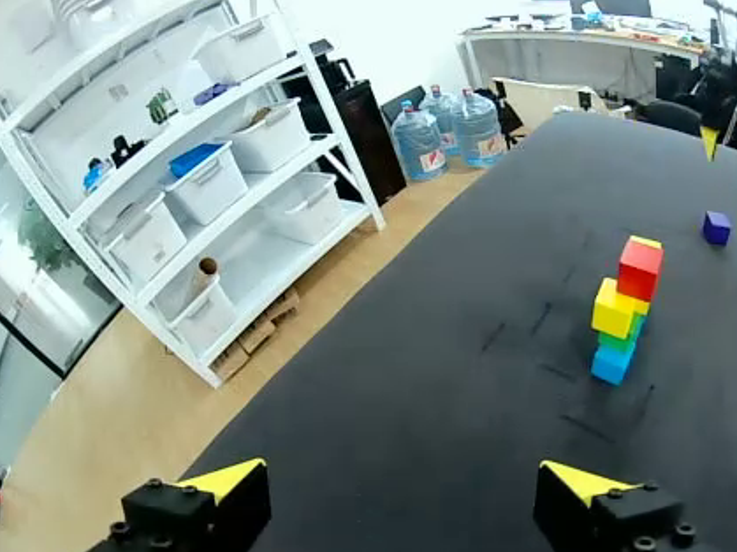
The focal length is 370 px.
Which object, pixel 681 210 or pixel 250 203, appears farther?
pixel 250 203

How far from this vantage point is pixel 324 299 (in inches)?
63.24

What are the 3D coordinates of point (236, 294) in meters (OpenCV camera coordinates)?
(-0.599, 0.070, 1.609)

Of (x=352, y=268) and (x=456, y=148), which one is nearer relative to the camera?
(x=352, y=268)

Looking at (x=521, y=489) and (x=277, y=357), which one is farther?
(x=277, y=357)

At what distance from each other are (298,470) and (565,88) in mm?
1404

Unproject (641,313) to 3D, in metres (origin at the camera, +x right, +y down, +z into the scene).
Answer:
(0.206, 0.021, 0.226)

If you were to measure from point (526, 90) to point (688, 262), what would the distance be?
3.862 ft

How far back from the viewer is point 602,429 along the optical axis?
23.7 centimetres

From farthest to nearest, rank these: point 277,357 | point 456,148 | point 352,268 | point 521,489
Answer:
point 456,148, point 352,268, point 277,357, point 521,489

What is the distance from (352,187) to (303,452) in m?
1.631

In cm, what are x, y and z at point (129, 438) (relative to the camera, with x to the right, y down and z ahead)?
(-122.1, 74.6, 143.5)

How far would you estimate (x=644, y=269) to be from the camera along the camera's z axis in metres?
0.202

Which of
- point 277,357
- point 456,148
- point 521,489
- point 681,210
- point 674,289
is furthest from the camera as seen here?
point 456,148

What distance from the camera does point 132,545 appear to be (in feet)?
0.165

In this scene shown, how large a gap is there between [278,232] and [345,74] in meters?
0.890

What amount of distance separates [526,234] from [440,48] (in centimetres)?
229.9

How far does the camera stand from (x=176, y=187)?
117.7 centimetres

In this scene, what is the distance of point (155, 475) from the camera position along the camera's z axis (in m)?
1.228

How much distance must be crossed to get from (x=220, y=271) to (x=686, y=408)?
6.216 ft

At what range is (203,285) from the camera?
4.455 feet

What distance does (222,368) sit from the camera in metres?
1.497

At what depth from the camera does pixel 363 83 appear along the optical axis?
1.682 meters
